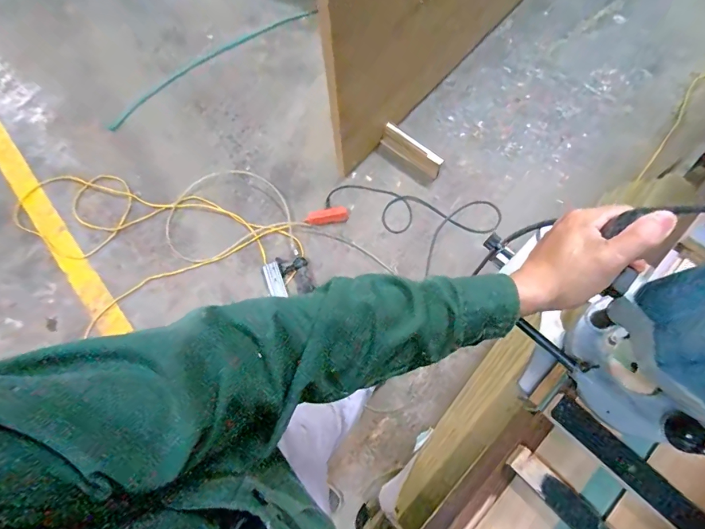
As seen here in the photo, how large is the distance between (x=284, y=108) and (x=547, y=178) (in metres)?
1.130

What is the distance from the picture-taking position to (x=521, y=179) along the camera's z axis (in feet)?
4.901

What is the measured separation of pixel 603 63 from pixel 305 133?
4.455 ft

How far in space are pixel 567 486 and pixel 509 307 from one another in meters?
0.212

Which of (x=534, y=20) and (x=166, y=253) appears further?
(x=534, y=20)

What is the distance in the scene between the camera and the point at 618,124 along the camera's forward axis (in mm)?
1490

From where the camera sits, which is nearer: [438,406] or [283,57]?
[438,406]

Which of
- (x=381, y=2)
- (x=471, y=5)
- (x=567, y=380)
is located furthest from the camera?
(x=471, y=5)

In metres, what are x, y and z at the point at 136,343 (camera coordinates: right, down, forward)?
(-0.132, 0.048, 0.226)

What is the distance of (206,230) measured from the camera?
4.809ft

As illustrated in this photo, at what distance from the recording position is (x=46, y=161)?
5.386 feet

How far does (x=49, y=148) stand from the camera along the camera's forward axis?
163.4 centimetres

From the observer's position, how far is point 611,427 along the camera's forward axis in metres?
0.401

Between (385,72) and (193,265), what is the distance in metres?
1.047

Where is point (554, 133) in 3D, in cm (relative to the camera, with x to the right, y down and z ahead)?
(84.4, -54.5, 154.8)

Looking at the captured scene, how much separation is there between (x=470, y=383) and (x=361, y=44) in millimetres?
1139

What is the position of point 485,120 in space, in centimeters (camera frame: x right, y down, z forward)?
(56.8, -61.6, 158.7)

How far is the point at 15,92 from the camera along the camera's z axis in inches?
67.99

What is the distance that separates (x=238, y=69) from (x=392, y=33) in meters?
0.872

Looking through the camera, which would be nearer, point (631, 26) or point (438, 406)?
point (438, 406)

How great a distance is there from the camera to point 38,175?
1655 millimetres

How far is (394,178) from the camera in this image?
151.5 cm

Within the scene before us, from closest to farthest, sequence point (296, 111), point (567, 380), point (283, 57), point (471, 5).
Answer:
point (567, 380), point (471, 5), point (296, 111), point (283, 57)
